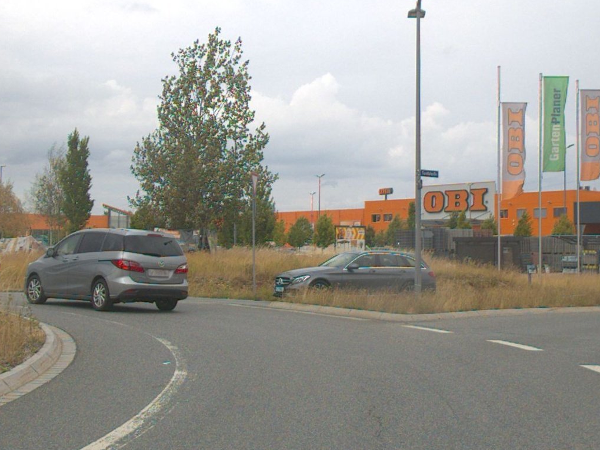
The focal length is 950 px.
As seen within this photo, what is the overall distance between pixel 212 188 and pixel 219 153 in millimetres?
2695

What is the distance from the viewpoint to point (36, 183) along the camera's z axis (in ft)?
221

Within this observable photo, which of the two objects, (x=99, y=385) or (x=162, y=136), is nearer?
(x=99, y=385)

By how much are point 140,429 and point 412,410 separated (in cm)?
247

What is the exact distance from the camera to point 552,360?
39.7 feet

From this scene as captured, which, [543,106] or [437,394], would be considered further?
[543,106]

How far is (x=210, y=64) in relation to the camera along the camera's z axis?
43.9m

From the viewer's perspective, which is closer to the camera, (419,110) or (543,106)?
(419,110)

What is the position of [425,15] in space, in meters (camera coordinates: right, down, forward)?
(3.10, -4.95, 23.44)

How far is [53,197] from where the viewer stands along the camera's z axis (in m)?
57.7

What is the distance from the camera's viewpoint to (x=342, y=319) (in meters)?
19.0

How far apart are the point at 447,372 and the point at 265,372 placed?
2086 millimetres

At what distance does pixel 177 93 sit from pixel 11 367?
35480 mm

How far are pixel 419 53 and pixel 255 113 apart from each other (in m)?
22.5

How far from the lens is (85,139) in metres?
50.8

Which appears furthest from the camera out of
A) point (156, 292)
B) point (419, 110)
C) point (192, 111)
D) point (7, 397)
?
point (192, 111)

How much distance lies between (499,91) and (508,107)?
0.83 meters

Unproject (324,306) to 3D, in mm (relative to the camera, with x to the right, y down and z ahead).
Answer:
(556, 1747, 21428)

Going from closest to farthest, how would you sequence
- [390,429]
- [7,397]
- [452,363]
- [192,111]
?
[390,429] → [7,397] → [452,363] → [192,111]

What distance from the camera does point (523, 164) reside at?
43.8 metres

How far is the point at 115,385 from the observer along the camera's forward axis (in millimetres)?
9484

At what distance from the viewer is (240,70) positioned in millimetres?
45841

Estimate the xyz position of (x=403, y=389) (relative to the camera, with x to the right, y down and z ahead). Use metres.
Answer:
(1.04, 1.58, 9.60)
